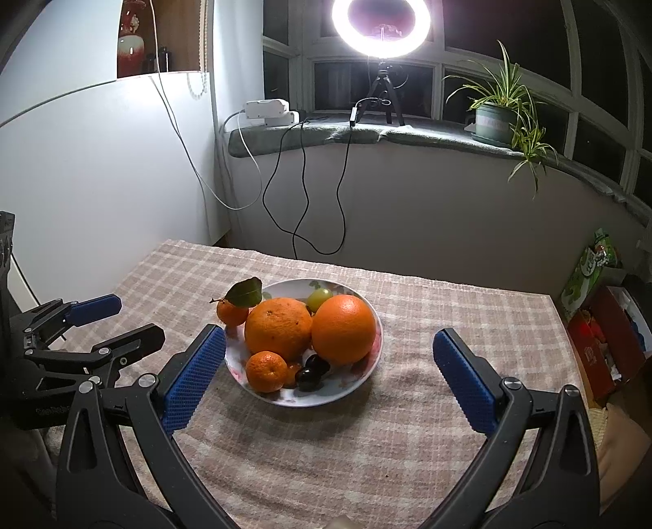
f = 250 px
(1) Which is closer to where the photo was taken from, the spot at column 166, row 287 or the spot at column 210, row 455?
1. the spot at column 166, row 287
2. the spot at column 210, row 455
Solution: 2
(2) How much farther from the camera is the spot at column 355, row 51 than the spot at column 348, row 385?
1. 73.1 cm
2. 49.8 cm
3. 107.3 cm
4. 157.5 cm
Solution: 1
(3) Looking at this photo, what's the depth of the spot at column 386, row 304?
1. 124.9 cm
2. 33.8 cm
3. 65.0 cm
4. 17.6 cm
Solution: 2
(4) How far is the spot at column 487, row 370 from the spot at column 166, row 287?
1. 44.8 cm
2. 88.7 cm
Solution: 1
